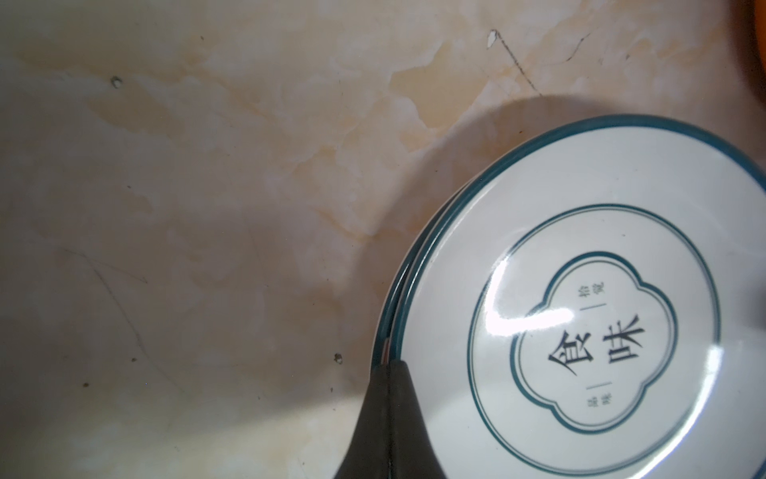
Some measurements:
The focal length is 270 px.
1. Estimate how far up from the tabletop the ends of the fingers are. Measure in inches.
I'd estimate 1.0 inches.
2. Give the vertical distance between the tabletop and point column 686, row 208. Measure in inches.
It's 0.9 inches up.
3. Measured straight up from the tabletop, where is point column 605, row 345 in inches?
It's 0.7 inches up.
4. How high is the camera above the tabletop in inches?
It's 4.4 inches up.
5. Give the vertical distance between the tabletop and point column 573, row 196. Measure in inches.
It's 0.7 inches up.
